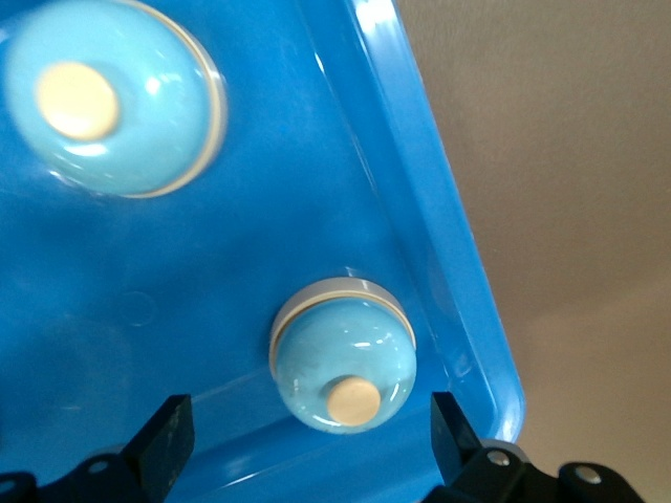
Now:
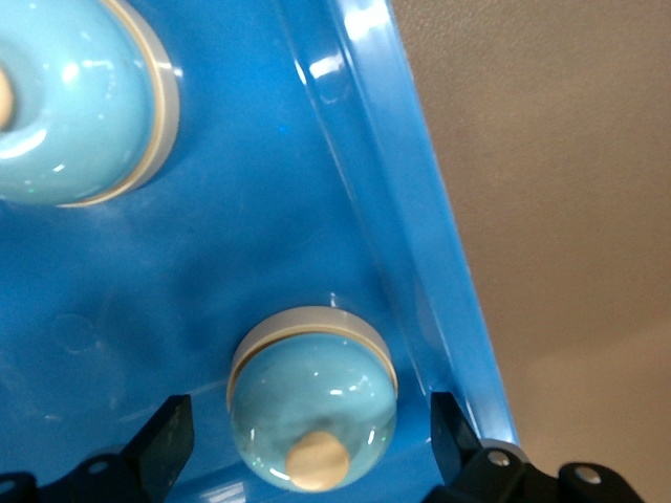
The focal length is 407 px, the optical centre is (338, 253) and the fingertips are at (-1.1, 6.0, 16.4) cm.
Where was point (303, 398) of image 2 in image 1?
[338, 350]
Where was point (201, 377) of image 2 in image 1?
[245, 344]
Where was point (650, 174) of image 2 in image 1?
[623, 153]
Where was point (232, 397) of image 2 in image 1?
[275, 356]
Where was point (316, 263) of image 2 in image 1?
[342, 239]
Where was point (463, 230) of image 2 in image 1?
[467, 206]
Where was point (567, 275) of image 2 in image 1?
[558, 243]
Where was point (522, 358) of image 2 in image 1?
[523, 318]
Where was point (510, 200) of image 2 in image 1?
[504, 180]
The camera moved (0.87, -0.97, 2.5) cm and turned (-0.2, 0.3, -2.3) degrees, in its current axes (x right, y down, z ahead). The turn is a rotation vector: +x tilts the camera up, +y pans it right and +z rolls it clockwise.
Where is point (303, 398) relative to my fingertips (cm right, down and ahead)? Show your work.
Same point in image 1: (338, 350)
Lens distortion: small
Corrected for the turn = (338, 350) rotated by (0.2, -0.3, 2.3) degrees = (332, 348)
Shift in y = 348 - 398 = -50 px
Pixels from centre = 348 - 253 = 95 px
Depth = (focal length * move down - pixels from centre * move ahead) / shift = (407 * (-0.97) - 95 * 2.5) / (-50) = (-394.79 - 237.5) / (-50) = -632.29 / (-50) = 12.6 cm
Right of the camera = (x - centre x) * depth / focal length = (303 - 338) * 12.6 / 407 = -1.1 cm
Down from the camera = (y - centre y) * depth / focal length = (398 - 253) * 12.6 / 407 = 4.5 cm
From the fingertips = (right, down, depth) - fingertips = (-1.1, 4.5, 12.6) - (-1.1, 6.0, 16.4) = (0.0, -1.5, -3.8) cm
If I closed now, would that point be between the fingertips? no
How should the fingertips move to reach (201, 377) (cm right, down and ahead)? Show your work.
Same point in image 1: (245, 344)
Lens distortion: small
Corrected for the turn = (245, 344) rotated by (0.2, -0.3, 2.3) degrees = (239, 339)
Shift in x = 239 - 201 = 38 px
Pixels from centre = 239 - 338 = -99 px
Depth = (focal length * move right - pixels from centre * move ahead) / shift = (407 * 0.87 - (-99) * 2.5) / 38 = (354.09 - (-247.5)) / 38 = 601.59 / 38 = 15.8 cm
Right of the camera = (x - centre x) * depth / focal length = (201 - 338) * 15.8 / 407 = -5.3 cm
Down from the camera = (y - centre y) * depth / focal length = (377 - 253) * 15.8 / 407 = 4.8 cm
From the fingertips = (right, down, depth) - fingertips = (-5.3, 4.8, 15.8) - (-1.1, 6.0, 16.4) = (-4.2, -1.2, -0.6) cm
If I closed now, would that point be between the fingertips? maybe
